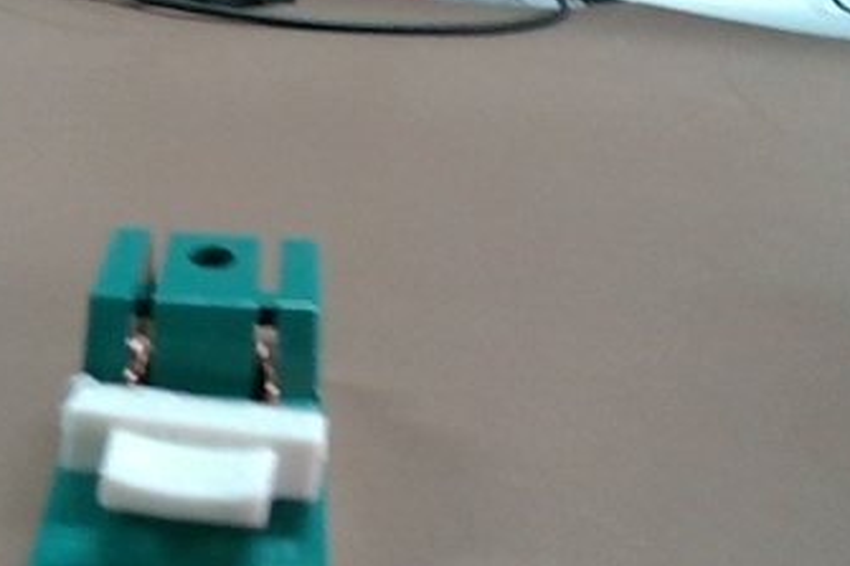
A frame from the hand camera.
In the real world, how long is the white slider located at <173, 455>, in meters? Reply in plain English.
The longest measurement of the white slider located at <173, 455> is around 0.038 meters.
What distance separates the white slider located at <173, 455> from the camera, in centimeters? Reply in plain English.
From the viewpoint of this photo, the white slider located at <173, 455> is 13.7 centimeters away.
